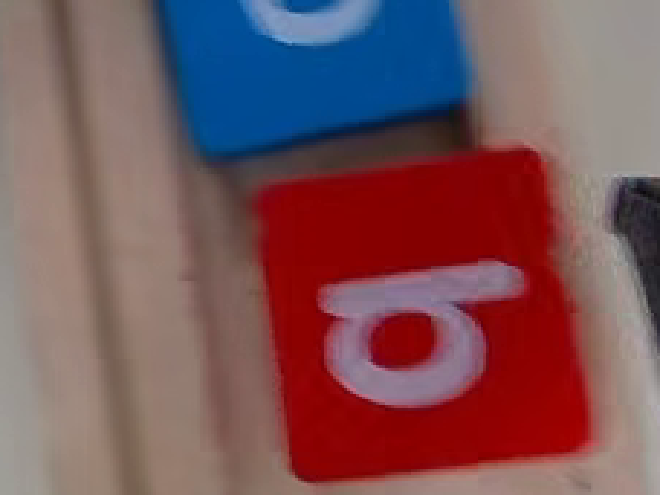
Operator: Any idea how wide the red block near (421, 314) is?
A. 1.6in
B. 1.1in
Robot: B
